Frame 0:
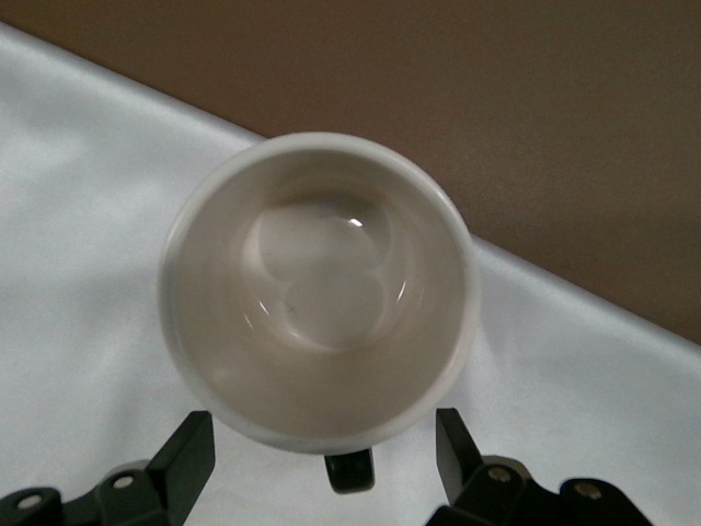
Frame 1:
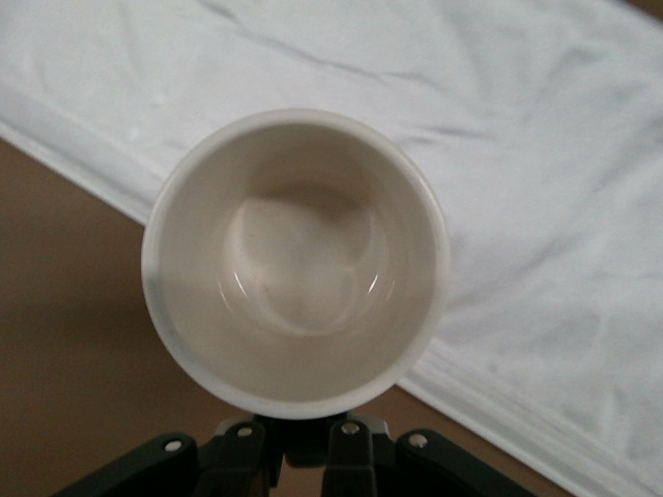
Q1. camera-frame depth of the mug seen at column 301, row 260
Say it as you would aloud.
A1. nineteen centimetres

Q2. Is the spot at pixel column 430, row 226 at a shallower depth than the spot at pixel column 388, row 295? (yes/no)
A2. yes

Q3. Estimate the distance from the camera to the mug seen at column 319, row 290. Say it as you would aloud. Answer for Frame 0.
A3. twenty-one centimetres

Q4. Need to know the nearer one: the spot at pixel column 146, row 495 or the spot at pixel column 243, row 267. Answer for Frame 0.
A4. the spot at pixel column 146, row 495

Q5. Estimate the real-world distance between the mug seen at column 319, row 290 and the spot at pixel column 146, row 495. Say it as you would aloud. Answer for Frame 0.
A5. twelve centimetres

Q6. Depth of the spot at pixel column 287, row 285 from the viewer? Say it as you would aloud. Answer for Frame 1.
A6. nineteen centimetres

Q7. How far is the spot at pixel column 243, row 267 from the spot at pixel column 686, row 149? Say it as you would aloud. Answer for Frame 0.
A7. twenty-three centimetres

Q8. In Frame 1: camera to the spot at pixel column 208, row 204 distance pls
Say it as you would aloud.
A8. fifteen centimetres

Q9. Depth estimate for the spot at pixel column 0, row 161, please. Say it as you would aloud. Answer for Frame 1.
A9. thirty-four centimetres

